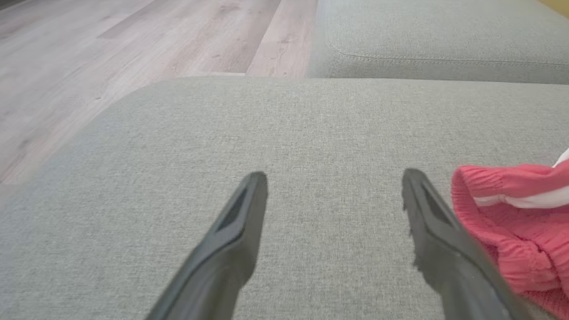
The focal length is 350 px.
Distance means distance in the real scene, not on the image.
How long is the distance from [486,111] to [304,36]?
1.370 meters

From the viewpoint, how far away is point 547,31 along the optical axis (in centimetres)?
56.6

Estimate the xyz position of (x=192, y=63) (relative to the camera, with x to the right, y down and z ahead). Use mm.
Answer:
(-343, -364, 1364)

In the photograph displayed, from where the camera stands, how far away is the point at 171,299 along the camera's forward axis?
68mm

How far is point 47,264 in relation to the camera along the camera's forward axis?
0.770 ft

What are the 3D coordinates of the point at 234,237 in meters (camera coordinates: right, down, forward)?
(-0.011, 0.017, 0.082)

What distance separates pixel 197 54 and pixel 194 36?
0.213 metres

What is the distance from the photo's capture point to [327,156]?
28.3 cm

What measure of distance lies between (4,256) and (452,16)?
2.294 ft

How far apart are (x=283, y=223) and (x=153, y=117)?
0.669 feet

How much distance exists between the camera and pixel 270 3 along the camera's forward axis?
2.013m

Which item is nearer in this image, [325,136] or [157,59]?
[325,136]

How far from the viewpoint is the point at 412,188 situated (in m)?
0.091

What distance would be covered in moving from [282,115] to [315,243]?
0.522 feet

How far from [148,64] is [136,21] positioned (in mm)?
571

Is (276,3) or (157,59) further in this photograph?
(276,3)

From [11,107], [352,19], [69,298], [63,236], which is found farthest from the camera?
[11,107]

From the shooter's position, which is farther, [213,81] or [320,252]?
[213,81]

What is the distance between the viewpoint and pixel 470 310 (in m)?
0.061

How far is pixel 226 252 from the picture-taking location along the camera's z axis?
0.257 ft

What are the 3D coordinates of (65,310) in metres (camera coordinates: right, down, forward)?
(-0.120, 0.083, 0.207)

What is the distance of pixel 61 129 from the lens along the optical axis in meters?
1.048

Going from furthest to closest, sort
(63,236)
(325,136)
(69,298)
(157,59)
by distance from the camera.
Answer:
(157,59) > (325,136) > (63,236) > (69,298)
